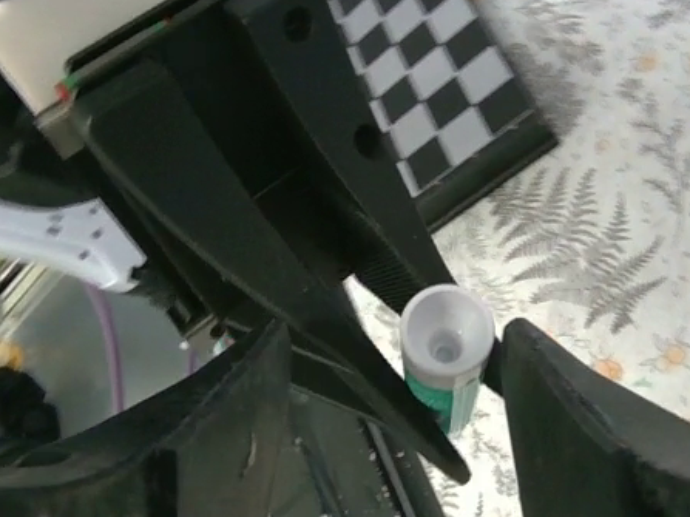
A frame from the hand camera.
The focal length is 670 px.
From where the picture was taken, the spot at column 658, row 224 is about 43cm away.
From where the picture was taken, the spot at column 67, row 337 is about 87cm away.
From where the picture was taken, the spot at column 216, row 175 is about 15cm away.
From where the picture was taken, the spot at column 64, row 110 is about 15cm away.
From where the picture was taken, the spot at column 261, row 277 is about 16cm away.
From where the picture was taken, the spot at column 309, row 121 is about 16cm away.
